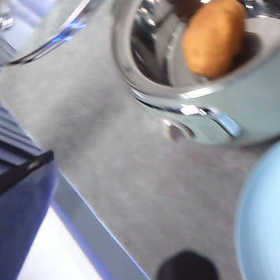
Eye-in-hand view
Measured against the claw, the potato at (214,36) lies right.
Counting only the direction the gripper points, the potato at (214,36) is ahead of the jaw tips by 0.257 metres.
